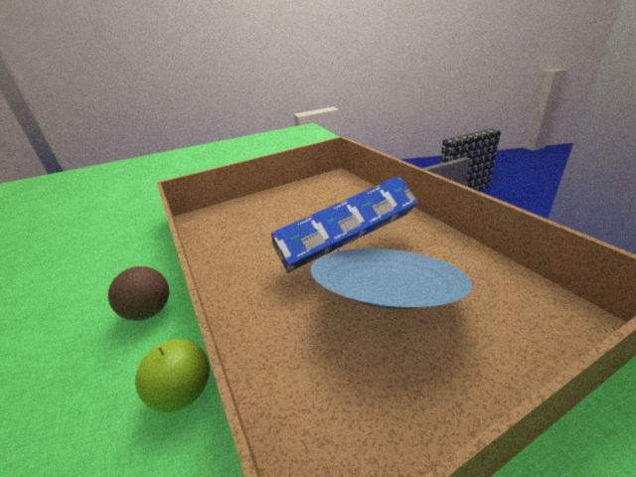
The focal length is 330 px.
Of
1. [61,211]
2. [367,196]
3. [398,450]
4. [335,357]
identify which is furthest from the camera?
[61,211]

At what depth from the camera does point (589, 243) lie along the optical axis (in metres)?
0.352

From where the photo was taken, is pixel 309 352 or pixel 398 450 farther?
pixel 309 352

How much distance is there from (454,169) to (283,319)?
1829mm

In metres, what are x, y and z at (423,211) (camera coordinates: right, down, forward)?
(0.184, -0.048, 0.571)

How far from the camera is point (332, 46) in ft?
7.940

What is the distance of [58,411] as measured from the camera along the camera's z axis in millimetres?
319

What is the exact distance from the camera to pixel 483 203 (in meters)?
0.456

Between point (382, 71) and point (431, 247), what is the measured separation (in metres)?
2.440

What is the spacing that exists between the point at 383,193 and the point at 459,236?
0.479ft

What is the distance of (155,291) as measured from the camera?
1.276 feet

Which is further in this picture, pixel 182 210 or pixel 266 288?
pixel 182 210

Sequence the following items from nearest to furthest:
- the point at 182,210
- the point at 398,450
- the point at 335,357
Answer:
the point at 398,450 → the point at 335,357 → the point at 182,210

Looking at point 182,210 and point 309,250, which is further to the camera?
point 182,210

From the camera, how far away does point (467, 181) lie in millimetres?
2192

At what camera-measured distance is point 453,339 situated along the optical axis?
0.346 meters

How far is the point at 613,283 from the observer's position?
1.129 ft

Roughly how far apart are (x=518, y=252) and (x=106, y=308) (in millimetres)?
551

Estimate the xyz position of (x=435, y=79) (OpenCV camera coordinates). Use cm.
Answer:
(92.2, -124.2, 257.0)

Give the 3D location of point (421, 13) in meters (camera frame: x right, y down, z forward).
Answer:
(0.737, -1.598, 2.330)

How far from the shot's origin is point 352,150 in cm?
71.2

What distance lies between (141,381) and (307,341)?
0.161 meters

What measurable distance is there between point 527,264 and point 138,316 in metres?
0.488
